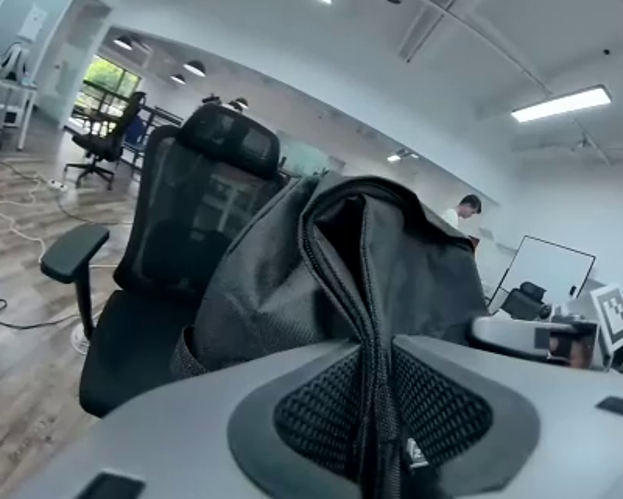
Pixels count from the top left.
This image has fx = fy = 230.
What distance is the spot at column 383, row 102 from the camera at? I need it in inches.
118.2 inches
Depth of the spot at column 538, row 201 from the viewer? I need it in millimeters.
2560 millimeters
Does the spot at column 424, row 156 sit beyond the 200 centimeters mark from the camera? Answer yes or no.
Yes
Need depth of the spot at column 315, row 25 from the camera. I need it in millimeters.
2721 millimeters
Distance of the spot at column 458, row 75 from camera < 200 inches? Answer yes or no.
Yes
